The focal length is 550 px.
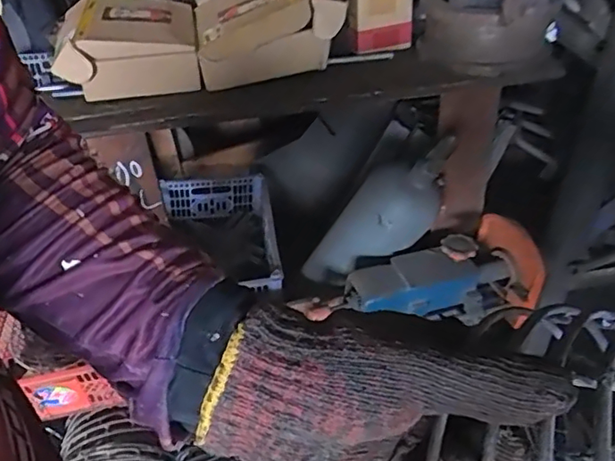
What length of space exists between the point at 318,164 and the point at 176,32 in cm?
92.4

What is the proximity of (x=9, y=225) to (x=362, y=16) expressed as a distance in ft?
3.182

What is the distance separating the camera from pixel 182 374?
23.7cm

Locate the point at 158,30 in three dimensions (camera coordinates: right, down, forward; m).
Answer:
(-0.271, -0.363, 0.984)

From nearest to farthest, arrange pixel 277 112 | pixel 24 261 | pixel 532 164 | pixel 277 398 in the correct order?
pixel 277 398 < pixel 24 261 < pixel 277 112 < pixel 532 164

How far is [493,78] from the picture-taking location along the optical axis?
1035mm

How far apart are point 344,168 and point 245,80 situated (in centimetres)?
86.6

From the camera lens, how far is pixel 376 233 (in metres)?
1.159

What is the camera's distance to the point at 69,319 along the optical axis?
0.874 feet

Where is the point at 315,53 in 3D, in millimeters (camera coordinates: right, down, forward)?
(13, -314, 990)

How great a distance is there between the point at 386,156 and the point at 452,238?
37.8 centimetres

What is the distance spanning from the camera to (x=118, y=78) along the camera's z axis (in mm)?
958

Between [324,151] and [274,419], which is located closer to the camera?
[274,419]

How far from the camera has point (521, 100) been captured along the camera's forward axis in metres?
1.431

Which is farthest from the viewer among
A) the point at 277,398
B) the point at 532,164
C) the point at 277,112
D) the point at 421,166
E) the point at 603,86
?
the point at 532,164

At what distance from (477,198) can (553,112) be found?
0.362 m

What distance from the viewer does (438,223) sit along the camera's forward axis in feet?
4.322

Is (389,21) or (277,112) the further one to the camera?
(389,21)

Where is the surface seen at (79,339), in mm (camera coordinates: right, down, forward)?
(-111, 53, 260)

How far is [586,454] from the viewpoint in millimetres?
300

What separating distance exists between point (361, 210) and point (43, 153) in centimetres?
89.0

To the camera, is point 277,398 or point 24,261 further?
point 24,261

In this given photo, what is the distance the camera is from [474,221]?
1.288 metres
